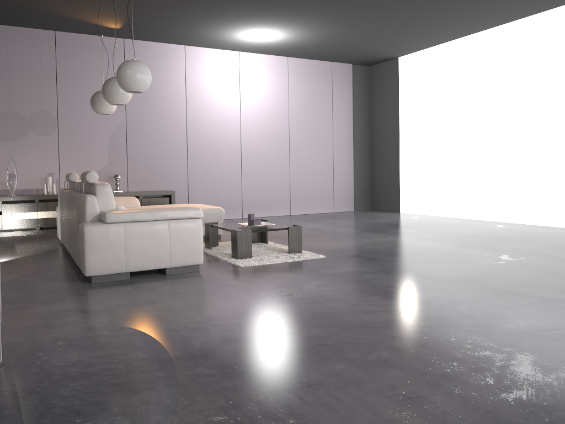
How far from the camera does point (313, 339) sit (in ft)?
7.79

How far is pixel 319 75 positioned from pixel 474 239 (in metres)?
5.02

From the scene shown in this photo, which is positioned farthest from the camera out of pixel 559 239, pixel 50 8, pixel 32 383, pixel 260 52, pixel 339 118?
pixel 339 118

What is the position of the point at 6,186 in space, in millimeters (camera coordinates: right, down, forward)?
(-3997, -14, 7074)

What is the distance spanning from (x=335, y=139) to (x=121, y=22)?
4593mm

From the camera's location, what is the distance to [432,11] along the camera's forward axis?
6.75 meters

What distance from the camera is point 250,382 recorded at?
6.23 feet

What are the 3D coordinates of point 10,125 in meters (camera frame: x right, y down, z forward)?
(-3.94, -0.91, 7.08)

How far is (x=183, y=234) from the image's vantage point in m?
3.99

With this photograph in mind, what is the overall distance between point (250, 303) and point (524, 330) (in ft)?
5.04

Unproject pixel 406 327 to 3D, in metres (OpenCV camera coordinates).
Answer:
(0.65, 0.72, 2.53)

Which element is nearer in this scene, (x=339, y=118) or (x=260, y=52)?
(x=260, y=52)

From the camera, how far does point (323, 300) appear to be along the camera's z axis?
10.2ft

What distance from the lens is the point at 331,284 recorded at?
353 centimetres

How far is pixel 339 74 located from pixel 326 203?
259 cm

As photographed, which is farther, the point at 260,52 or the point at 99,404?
the point at 260,52

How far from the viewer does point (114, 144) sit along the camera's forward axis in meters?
7.78

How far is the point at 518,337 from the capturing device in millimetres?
2364

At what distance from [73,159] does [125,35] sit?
2.10 m

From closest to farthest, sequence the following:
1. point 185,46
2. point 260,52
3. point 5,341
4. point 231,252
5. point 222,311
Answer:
point 5,341
point 222,311
point 231,252
point 185,46
point 260,52

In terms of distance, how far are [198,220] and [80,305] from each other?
124cm

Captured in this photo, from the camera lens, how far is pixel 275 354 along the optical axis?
7.18 ft

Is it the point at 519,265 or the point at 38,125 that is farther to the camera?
the point at 38,125
